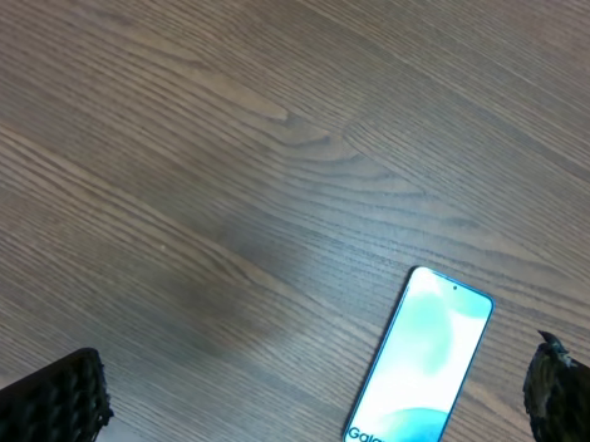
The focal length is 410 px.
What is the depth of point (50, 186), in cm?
31.7
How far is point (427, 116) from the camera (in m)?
0.349
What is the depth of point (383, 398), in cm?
33.1
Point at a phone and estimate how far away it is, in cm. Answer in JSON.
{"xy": [441, 319], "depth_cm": 33.5}
